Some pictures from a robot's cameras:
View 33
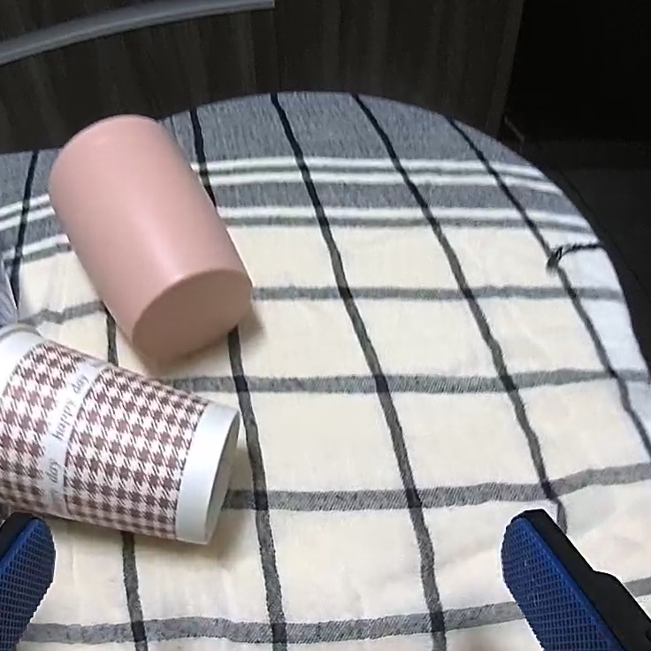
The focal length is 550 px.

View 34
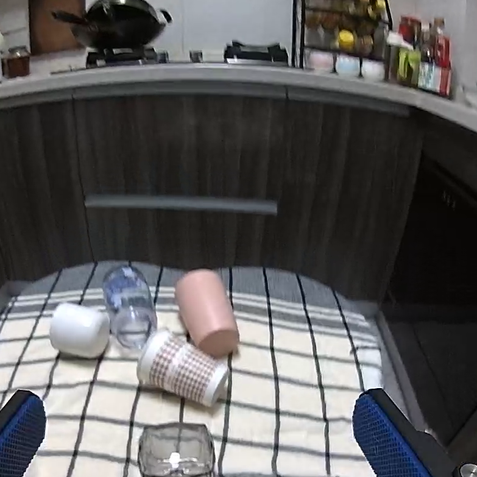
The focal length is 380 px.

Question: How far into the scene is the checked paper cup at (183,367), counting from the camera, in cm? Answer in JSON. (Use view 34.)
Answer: {"estimate_cm": 41.6}

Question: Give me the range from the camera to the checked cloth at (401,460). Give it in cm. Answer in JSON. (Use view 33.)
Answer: {"estimate_cm": 21.9}

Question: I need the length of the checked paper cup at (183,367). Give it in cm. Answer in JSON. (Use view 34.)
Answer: {"estimate_cm": 10.4}

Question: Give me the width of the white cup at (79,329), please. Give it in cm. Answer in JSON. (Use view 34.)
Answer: {"estimate_cm": 8.2}

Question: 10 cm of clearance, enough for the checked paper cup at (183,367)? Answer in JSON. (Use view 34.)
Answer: {"estimate": true}

